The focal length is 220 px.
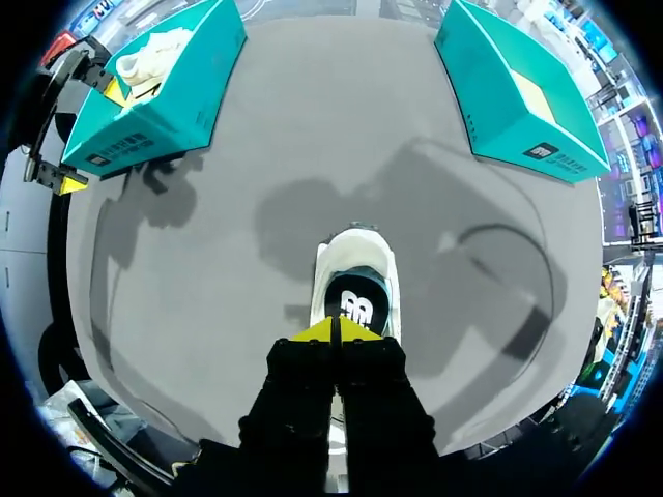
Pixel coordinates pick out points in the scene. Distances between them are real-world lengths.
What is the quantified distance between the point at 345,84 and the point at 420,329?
0.379m

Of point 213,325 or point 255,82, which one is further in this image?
point 255,82

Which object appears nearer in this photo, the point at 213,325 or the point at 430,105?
the point at 213,325

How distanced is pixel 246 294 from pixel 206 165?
0.651 ft

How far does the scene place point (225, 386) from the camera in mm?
252

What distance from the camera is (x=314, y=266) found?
0.267m

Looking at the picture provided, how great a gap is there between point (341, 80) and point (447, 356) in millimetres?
455

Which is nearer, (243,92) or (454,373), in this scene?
(454,373)

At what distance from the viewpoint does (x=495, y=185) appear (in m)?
0.276

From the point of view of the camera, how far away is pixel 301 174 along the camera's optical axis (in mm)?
274

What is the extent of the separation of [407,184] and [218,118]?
311mm

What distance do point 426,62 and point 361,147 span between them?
251mm

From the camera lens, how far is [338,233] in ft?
0.885

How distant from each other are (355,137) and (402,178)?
85 mm

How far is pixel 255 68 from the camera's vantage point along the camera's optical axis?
0.286m

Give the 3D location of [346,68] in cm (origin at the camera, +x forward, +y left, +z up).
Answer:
(28.6, -1.7, 28.4)

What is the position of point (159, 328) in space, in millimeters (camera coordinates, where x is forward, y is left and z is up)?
(256, 298, -151)

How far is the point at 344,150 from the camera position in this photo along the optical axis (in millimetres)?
277

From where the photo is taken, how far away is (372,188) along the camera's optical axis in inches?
10.79

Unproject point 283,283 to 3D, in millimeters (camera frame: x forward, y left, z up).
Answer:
(266, 66, -55)

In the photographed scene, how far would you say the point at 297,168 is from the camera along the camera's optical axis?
27.5 centimetres
